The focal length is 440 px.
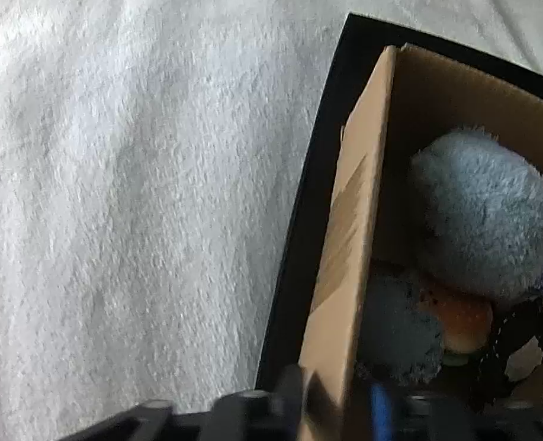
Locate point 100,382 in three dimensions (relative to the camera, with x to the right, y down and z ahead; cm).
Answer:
(-9.2, 8.1, 20.7)

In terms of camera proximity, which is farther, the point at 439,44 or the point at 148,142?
the point at 439,44

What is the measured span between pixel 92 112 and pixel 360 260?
0.24m

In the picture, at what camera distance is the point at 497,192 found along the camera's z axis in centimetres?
16.9

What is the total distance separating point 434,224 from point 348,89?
0.15 meters

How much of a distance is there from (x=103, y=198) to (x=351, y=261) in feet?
0.57

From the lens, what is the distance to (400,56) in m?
0.20

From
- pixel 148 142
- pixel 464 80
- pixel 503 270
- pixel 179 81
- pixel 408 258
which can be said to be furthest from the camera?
pixel 179 81

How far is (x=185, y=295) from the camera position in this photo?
0.23m

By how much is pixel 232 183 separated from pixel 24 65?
23.2 cm

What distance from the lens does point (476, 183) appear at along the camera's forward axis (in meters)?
0.17

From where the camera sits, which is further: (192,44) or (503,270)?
(192,44)

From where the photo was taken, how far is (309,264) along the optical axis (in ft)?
0.76

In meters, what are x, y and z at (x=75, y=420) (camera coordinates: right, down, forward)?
(-0.107, 0.100, 0.197)

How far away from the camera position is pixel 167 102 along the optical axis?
0.997 feet

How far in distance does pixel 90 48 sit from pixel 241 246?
0.23 meters

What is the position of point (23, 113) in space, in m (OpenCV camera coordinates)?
(-0.193, -0.086, 0.294)

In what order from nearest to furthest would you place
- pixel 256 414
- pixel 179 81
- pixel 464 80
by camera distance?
1. pixel 256 414
2. pixel 464 80
3. pixel 179 81

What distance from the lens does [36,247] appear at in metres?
0.24

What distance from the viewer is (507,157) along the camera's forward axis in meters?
0.18

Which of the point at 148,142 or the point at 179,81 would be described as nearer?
the point at 148,142

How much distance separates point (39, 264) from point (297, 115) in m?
0.20

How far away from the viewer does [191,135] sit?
290 mm
